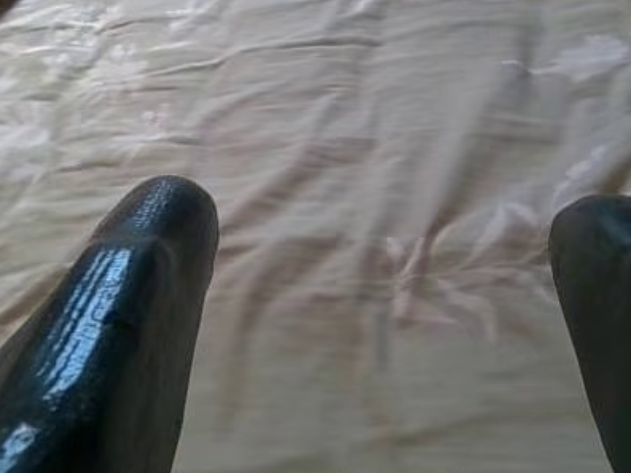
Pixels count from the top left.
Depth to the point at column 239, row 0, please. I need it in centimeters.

65.6 cm, roughly.

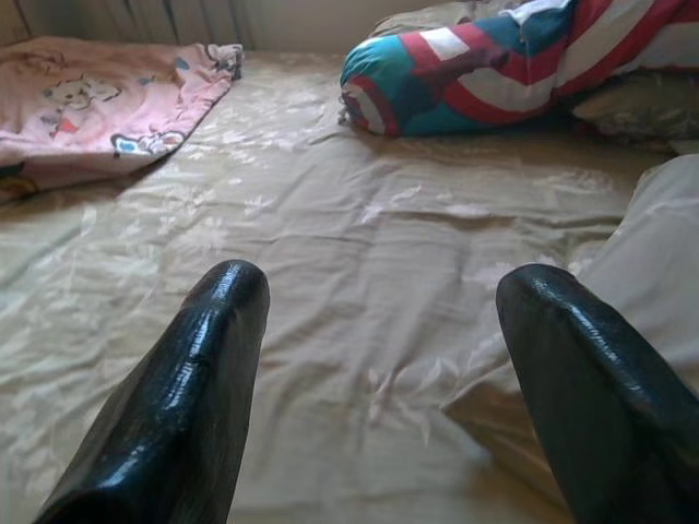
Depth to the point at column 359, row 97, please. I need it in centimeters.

87.7 cm, roughly.

